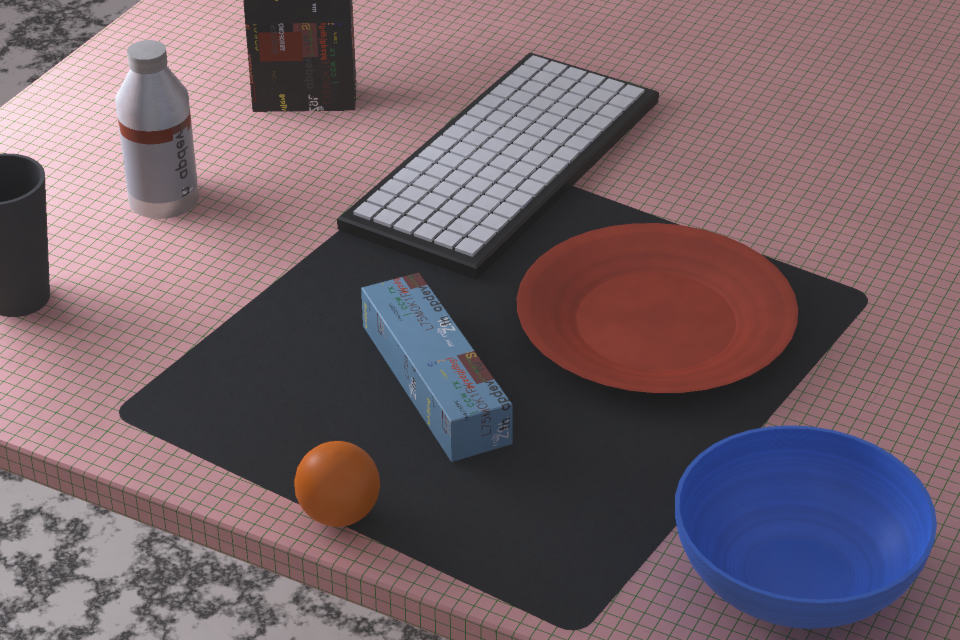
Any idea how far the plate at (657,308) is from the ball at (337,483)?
Looks like 0.34 metres.

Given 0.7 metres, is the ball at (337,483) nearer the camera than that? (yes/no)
no

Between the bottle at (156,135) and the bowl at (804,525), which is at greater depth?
That would be the bottle.

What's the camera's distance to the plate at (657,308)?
I'd say 1.60 metres.

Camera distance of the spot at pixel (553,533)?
Its depth is about 1.41 metres.

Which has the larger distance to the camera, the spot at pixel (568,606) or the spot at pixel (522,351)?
The farther one is the spot at pixel (522,351).

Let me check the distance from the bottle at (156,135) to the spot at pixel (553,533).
~0.48 metres

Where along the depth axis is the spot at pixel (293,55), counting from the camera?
1.80 metres from the camera.

